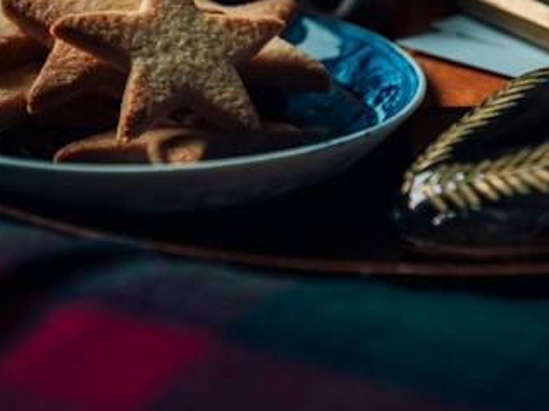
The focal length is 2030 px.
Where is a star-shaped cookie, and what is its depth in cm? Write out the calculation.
Pixel: (178, 145)
Opposite edges: (55, 153), (305, 136)
Apparent size = √((305 − 55)² + (153 − 136)²) = 251 px
Real size ≈ 6.0 cm
Depth = focal length × real size / apparent size = 2030 × 6.0 / 251 = 48.5 cm
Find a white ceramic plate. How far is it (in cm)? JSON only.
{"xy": [178, 186], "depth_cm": 47.6}
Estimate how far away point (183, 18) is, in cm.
50.5
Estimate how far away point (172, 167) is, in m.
0.47
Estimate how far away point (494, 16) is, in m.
0.60
